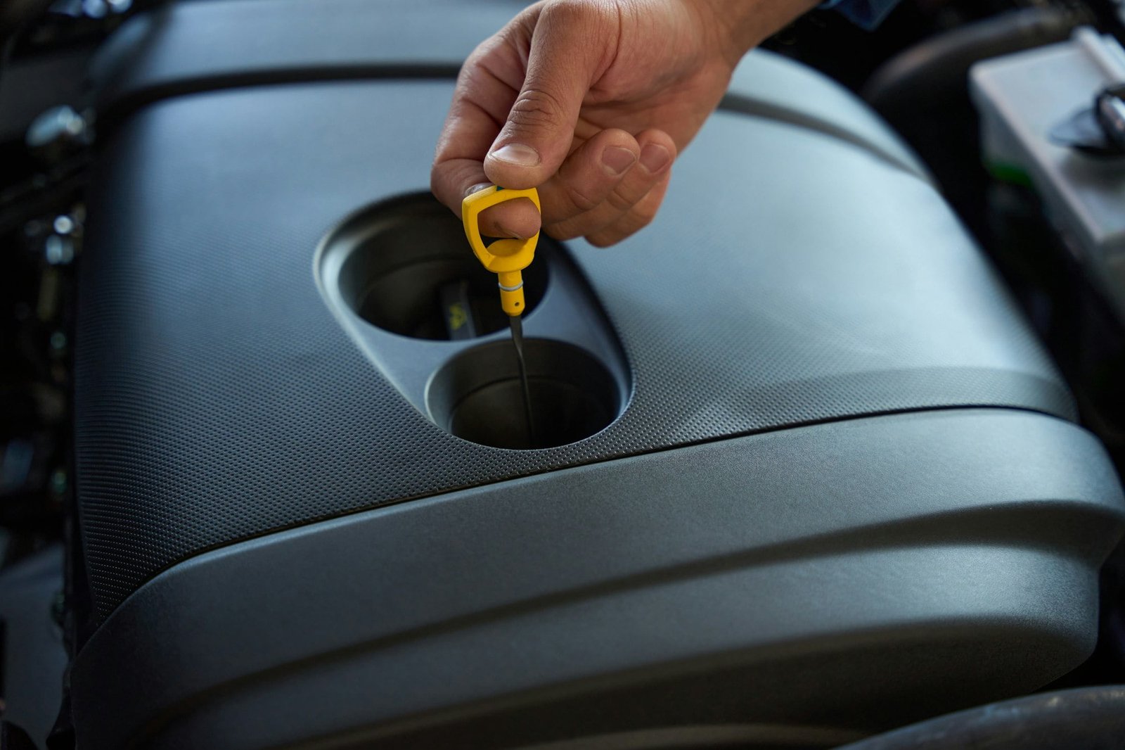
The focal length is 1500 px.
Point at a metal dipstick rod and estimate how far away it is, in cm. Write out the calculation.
Position in the image: (506, 271)
Edges: (491, 188), (534, 445)
Apparent size = √((534 − 491)² + (445 − 188)²) = 261 px
Actual size ≈ 9.5 cm
Depth = focal length × actual size / apparent size = 1500 × 9.5 / 261 = 54.6 cm
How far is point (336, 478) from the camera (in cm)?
53.4
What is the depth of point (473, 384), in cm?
60.8
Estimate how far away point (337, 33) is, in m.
0.736
